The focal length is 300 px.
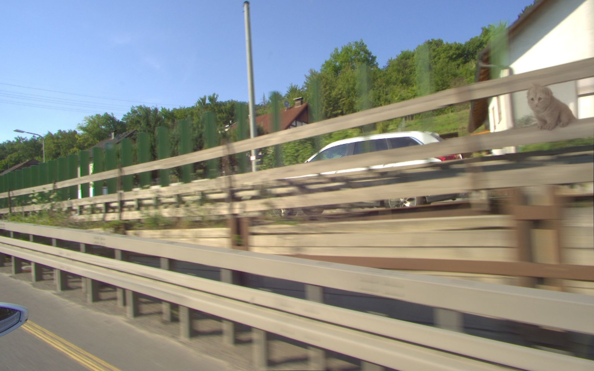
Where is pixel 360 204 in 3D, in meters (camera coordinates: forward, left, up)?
(3.44, -0.71, -0.14)

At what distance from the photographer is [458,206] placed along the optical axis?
2930 mm

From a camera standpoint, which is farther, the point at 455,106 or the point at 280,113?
the point at 280,113

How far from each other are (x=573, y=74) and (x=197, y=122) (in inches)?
646

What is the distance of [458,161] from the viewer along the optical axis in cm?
304

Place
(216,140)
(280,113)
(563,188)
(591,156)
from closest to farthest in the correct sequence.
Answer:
(563,188), (591,156), (280,113), (216,140)

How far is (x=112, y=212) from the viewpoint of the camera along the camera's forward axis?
5.93 m

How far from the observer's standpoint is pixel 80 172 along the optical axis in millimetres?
7351

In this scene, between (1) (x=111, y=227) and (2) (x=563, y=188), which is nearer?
(2) (x=563, y=188)

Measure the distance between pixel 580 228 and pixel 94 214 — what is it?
8640 mm

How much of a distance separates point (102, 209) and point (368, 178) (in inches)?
263

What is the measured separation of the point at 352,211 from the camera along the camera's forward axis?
3.62 meters

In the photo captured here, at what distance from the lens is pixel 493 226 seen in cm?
253

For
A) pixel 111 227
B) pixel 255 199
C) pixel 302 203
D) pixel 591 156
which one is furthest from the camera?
pixel 111 227

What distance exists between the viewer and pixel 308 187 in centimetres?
405

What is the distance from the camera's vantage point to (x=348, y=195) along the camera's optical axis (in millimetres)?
3379

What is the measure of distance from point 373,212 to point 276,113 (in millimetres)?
1909

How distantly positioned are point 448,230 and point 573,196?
989mm

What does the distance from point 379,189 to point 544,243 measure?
1.41 m

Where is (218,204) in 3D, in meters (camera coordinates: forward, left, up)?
(5.13, 1.33, -0.22)

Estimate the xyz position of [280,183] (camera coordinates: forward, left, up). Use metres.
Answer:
(4.25, 0.24, 0.10)

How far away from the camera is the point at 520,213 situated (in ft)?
7.77

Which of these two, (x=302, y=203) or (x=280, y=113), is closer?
(x=302, y=203)
